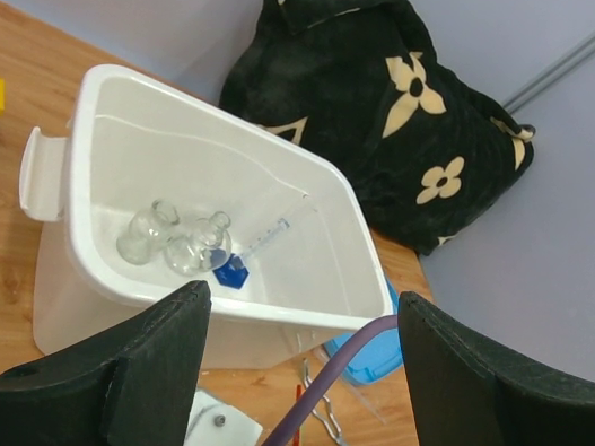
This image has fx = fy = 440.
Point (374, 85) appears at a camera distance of 66 cm.
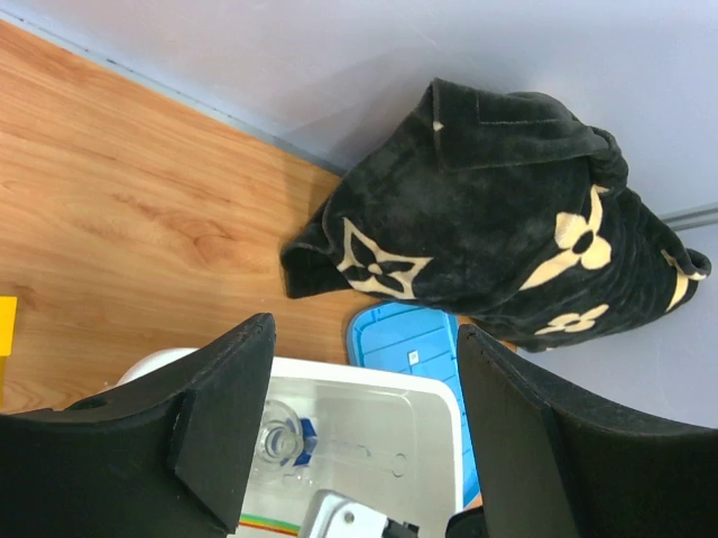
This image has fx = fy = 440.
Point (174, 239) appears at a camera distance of 46 cm.
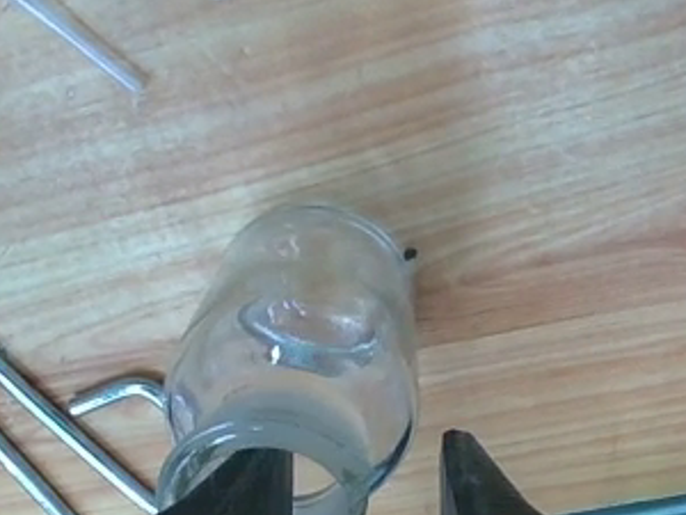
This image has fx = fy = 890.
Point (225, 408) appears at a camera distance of 14 cm.
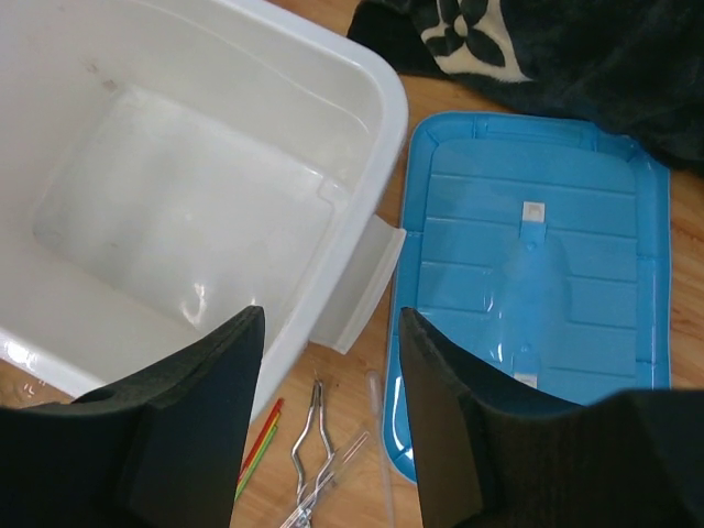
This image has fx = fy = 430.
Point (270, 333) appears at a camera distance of 39 cm.
